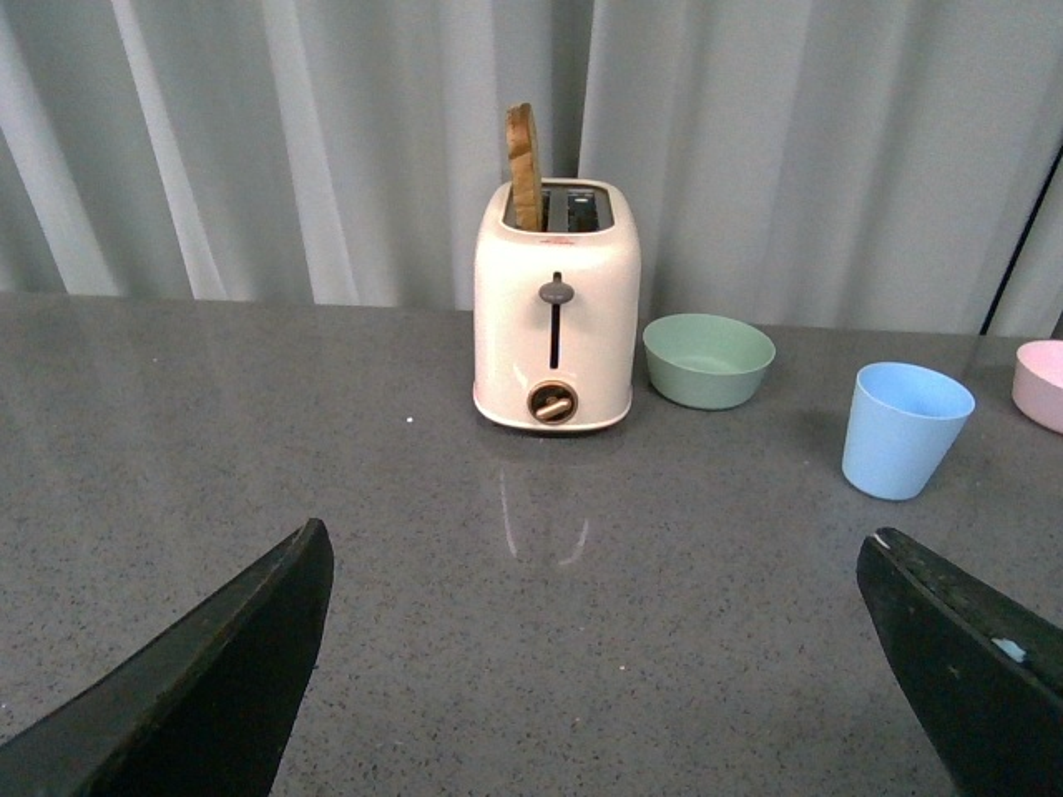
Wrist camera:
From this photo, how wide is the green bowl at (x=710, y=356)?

11.5 centimeters

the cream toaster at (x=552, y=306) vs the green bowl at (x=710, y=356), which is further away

the green bowl

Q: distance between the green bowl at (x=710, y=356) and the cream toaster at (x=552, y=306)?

24.9 centimeters

